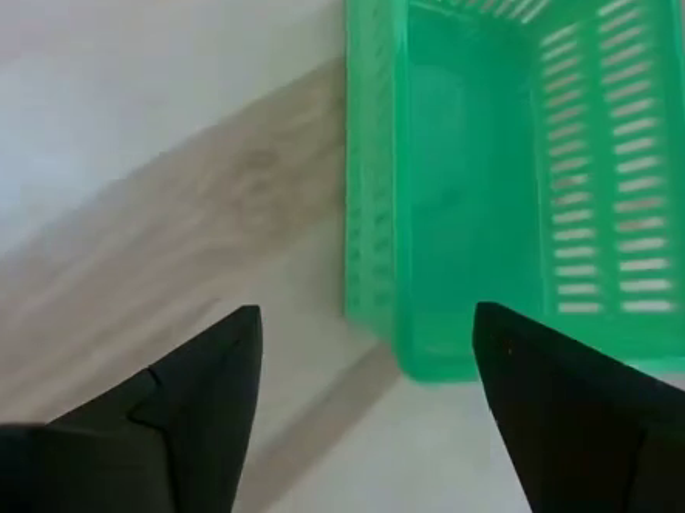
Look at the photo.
How far must you still advance to be level with the green basket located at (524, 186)? -> 109 millimeters.
Q: lateral offset of the green basket from the end effector's fingertips. -> Right by 75 millimeters.
